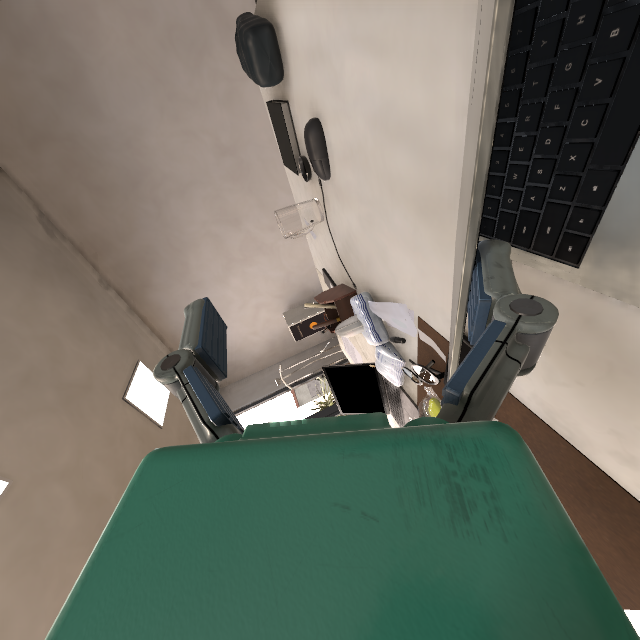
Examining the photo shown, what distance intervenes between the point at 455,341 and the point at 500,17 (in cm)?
10.5

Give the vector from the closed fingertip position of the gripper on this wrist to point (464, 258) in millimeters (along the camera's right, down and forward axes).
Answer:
(48, -8, -33)

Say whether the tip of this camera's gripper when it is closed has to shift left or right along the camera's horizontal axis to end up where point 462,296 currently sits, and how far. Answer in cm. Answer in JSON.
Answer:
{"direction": "right", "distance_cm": 5.3}

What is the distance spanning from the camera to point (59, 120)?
2211 millimetres

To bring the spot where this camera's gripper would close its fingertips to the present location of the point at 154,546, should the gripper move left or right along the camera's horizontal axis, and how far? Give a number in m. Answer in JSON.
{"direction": "left", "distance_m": 0.031}

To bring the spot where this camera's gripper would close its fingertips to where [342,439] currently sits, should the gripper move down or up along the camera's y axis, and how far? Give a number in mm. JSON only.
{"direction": "down", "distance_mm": 36}

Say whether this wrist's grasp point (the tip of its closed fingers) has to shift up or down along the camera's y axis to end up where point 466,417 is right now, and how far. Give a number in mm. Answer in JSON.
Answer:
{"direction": "down", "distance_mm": 39}

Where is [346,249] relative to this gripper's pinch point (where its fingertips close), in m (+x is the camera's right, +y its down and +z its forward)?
(0.069, -0.185, 0.576)

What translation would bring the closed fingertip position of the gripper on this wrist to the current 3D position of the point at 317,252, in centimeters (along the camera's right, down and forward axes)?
(-1.7, -27.9, 95.0)

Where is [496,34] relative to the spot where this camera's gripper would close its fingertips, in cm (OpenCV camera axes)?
(3.4, -5.0, -7.0)

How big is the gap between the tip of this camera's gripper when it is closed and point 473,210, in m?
0.066

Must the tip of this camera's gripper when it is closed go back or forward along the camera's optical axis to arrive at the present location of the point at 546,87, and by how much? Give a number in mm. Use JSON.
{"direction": "forward", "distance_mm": 37}

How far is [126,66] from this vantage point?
2.176 metres

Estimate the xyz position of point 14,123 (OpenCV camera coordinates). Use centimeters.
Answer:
(-264.2, -169.9, 213.9)

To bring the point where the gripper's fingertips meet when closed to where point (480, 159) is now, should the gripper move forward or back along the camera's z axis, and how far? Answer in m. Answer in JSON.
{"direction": "back", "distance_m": 0.054}

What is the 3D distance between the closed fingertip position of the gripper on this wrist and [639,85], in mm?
194

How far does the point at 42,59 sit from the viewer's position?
2.017m

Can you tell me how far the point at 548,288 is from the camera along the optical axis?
225 millimetres
